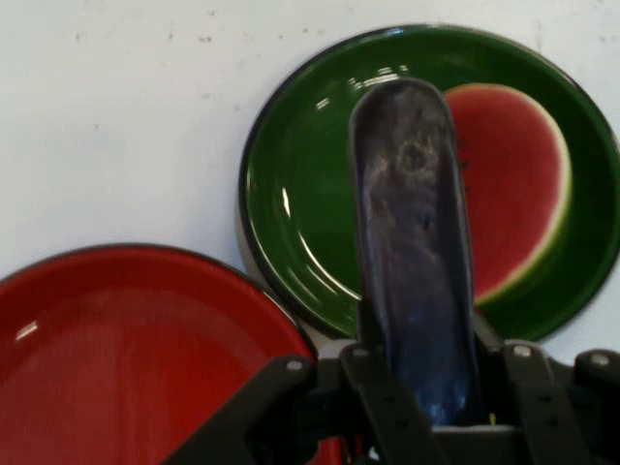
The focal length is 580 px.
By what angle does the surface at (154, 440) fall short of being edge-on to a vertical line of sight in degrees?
88
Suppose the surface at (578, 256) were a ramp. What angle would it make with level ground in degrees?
27
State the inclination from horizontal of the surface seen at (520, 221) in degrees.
36
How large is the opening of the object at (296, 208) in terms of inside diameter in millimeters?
207
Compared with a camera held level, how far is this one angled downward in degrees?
67
